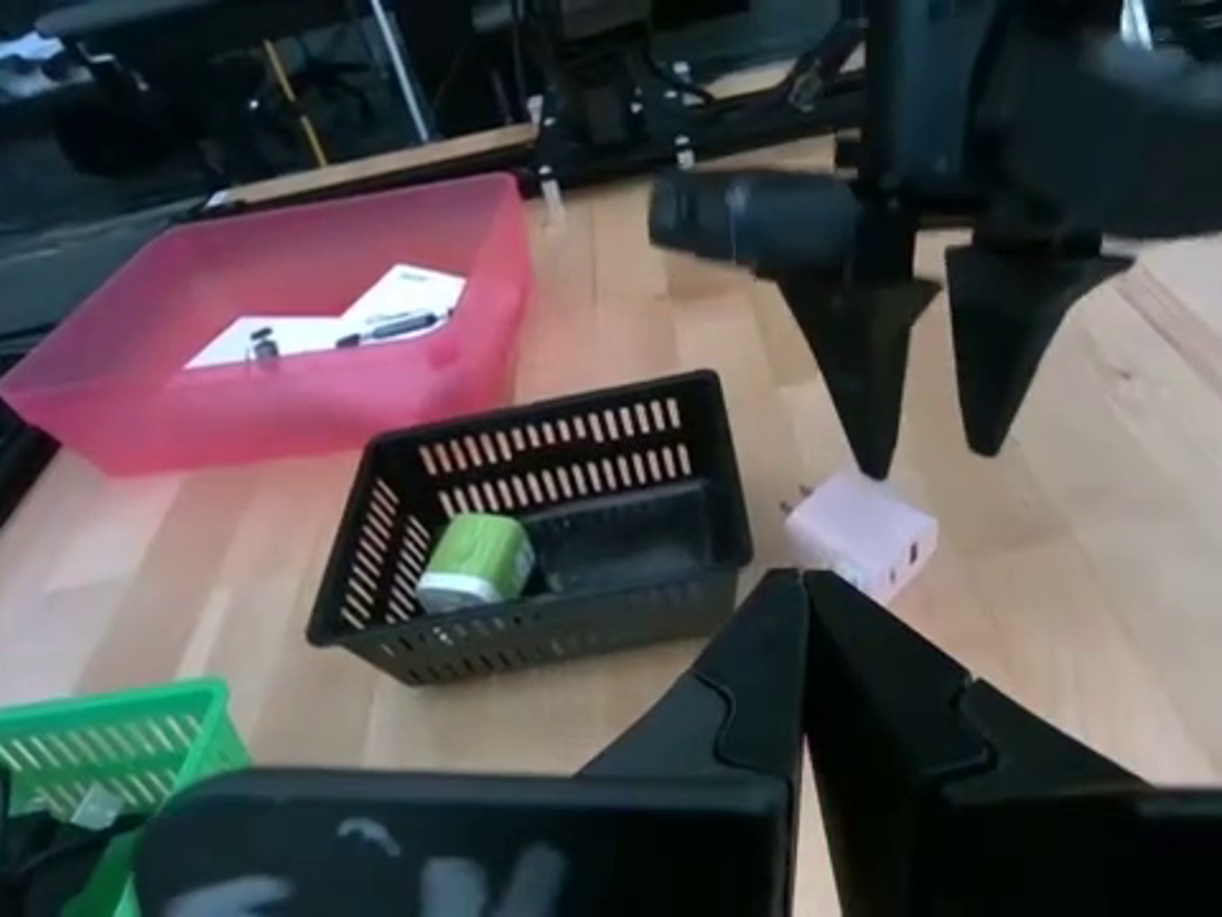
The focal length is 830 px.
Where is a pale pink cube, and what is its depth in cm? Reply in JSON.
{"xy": [864, 533], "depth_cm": 30.6}
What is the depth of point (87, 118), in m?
2.32
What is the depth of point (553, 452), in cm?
36.2
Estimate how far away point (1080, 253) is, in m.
0.25
